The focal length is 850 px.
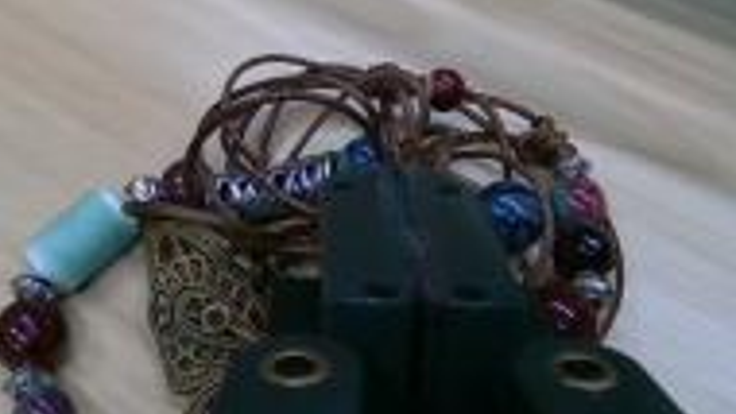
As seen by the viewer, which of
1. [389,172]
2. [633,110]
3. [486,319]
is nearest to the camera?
[486,319]

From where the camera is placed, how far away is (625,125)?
0.129m

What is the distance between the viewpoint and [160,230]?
10.7 centimetres

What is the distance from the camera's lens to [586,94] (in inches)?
5.19

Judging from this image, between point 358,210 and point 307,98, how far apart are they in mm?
28

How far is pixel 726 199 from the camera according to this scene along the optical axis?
122 mm

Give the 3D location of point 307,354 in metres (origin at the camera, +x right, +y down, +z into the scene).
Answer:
(-0.005, 0.013, 0.073)

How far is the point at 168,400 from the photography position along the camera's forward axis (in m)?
0.099

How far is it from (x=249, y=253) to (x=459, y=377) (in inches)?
1.26

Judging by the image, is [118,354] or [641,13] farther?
[641,13]

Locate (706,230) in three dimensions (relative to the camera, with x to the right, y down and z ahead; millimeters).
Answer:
(47, 3, 120)

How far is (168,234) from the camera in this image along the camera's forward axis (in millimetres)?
102

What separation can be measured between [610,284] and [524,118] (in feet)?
0.095

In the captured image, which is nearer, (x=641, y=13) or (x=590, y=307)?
(x=590, y=307)

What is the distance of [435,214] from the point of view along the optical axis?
9.0cm

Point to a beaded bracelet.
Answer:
(276, 222)

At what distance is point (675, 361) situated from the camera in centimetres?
11.1

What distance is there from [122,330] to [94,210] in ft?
0.060
